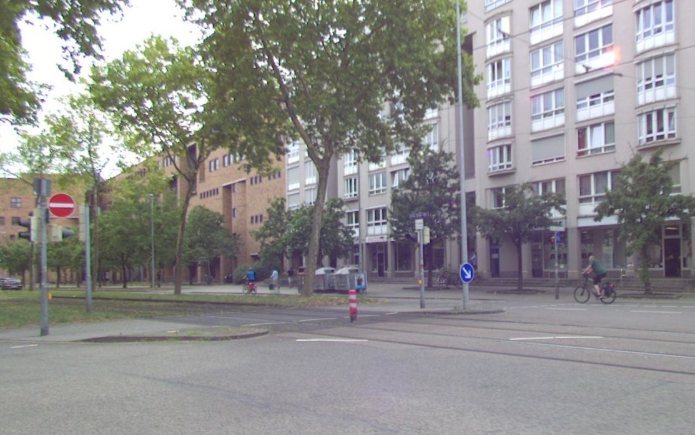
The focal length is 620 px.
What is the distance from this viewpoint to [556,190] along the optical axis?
3694cm

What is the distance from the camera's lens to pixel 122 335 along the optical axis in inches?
615

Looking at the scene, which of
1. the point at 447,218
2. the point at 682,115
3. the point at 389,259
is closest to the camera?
the point at 682,115

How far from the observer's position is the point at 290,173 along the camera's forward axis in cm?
6592

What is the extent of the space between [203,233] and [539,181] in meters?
43.1

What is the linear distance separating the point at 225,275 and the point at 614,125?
190 ft

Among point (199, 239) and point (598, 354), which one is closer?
point (598, 354)

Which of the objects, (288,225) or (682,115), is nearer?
(682,115)

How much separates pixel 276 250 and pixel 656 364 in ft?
157

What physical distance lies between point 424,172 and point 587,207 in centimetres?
999

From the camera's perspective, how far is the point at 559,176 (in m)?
36.3

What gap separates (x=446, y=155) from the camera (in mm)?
45010

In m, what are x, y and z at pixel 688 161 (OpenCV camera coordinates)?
(16.95, -2.73, 29.72)

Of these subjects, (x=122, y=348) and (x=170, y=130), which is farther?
(x=170, y=130)

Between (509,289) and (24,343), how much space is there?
94.4 ft

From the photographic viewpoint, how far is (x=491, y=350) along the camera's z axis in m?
10.6

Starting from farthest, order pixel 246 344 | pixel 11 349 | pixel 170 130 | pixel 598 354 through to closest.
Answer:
pixel 170 130
pixel 11 349
pixel 246 344
pixel 598 354

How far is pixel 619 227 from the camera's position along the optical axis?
3291cm

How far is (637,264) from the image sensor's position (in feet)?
106

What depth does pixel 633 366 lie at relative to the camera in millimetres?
8519

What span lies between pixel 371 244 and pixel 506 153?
16.5m

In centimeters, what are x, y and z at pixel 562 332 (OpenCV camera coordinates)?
(469, 243, 1309)

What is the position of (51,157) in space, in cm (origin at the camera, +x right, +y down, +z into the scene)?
(-1984, -383, 4446)
